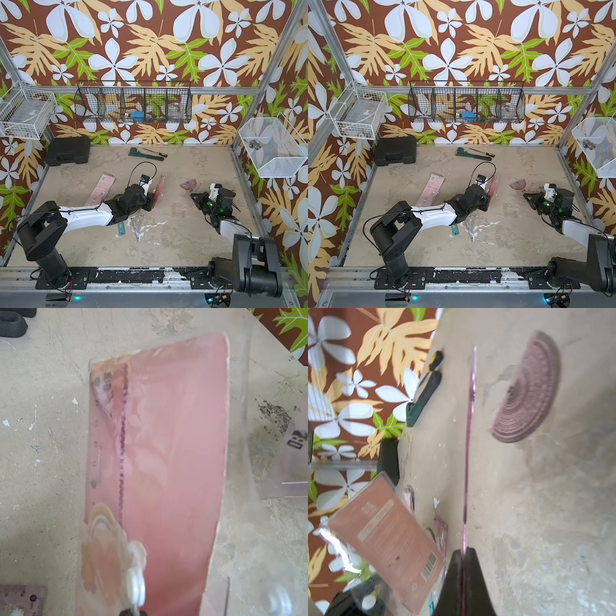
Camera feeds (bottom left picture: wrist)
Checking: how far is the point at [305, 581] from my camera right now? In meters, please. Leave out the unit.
0.247
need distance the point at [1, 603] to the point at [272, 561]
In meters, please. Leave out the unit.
0.233
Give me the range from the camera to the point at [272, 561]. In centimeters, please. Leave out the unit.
24.5
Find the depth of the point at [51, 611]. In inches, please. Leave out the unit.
6.5
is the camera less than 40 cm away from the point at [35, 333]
yes
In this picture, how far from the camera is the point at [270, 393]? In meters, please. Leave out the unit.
0.399
